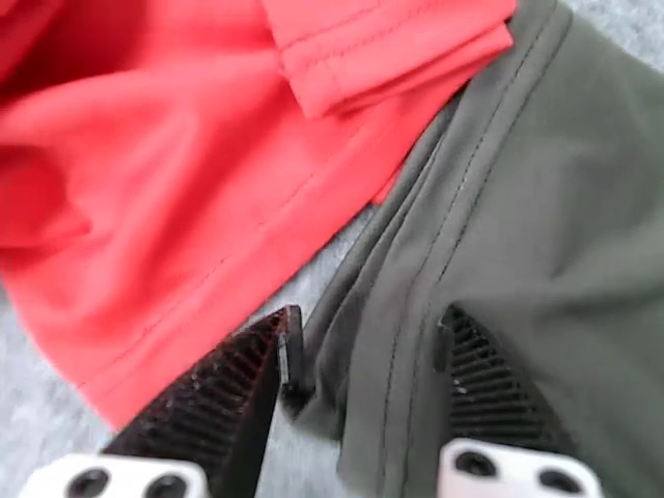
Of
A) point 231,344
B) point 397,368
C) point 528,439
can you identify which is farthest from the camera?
point 397,368

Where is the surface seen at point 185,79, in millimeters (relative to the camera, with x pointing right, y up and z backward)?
(-32, 39, -113)

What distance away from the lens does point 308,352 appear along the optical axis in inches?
5.53

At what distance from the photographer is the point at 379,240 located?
0.138m

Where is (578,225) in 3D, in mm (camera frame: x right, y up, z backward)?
(73, 5, -135)

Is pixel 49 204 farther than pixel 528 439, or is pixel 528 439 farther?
pixel 49 204

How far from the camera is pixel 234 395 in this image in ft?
0.315

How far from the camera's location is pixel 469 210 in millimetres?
134

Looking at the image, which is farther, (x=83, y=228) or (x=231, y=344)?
(x=83, y=228)

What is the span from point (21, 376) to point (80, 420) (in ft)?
0.077

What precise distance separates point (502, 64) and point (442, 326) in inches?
3.00

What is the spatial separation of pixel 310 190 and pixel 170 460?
78mm

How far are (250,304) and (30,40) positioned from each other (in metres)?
0.085

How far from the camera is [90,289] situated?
0.131 m

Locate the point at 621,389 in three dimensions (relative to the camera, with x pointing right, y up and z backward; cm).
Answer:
(9.0, -4.3, -14.0)

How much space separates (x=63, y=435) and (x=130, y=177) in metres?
0.090

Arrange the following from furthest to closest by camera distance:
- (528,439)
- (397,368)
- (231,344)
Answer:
(397,368) > (231,344) > (528,439)

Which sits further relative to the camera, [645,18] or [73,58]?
[645,18]

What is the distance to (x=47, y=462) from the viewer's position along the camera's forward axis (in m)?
0.153

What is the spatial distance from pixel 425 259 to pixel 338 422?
5.5 cm

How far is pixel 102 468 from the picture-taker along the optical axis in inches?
2.86

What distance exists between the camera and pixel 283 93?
4.76 inches

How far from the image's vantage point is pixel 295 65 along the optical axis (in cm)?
11.1
